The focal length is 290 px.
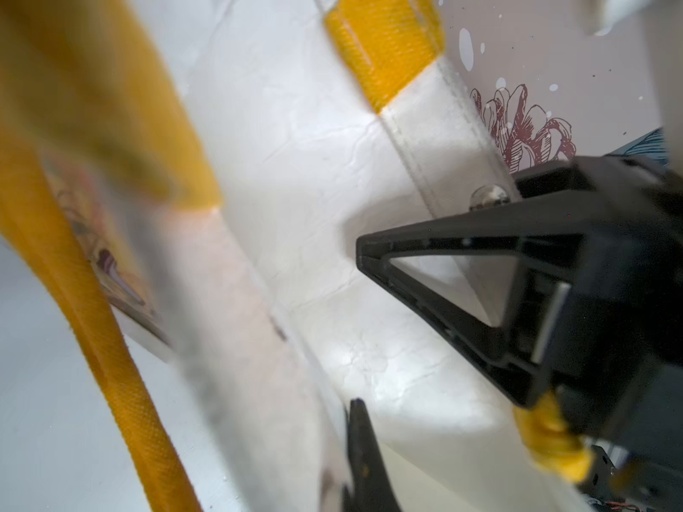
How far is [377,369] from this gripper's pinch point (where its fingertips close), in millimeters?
54

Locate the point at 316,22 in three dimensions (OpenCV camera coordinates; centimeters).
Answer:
(-0.9, -7.7, 10.0)

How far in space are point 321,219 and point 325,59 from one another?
6.0cm

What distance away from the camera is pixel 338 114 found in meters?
0.119

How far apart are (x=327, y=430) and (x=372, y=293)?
7.1 cm

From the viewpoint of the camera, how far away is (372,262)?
135 mm

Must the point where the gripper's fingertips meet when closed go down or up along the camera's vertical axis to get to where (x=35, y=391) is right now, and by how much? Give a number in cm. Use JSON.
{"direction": "down", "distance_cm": 5.1}

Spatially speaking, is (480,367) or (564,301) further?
(480,367)

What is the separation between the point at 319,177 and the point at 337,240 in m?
0.029

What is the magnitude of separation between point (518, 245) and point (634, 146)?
51.6 cm

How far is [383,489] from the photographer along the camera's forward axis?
6.2cm

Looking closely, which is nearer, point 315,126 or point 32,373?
point 315,126

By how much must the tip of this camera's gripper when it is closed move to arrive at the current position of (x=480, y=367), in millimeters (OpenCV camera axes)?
(54, -8, 17)

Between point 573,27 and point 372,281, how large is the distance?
0.521 meters

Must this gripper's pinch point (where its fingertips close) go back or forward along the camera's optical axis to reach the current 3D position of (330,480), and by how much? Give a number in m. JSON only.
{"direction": "back", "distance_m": 0.029}

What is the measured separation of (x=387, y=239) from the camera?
0.122m

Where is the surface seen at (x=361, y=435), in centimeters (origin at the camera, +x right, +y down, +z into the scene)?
(0.5, 4.5, 7.8)

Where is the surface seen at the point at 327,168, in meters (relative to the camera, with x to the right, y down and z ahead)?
(-0.006, -0.036, 0.127)

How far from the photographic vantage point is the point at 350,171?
12.8 cm

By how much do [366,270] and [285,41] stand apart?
92mm

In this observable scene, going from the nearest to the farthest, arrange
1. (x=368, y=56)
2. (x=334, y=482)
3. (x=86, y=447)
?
1. (x=334, y=482)
2. (x=368, y=56)
3. (x=86, y=447)

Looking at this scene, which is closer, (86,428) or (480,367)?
(480,367)

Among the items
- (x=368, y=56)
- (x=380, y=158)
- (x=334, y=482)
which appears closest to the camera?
(x=334, y=482)

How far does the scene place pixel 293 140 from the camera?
4.72 inches

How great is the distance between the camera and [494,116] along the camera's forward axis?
0.540 meters

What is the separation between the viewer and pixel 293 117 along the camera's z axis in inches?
4.59

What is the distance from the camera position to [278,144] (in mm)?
119
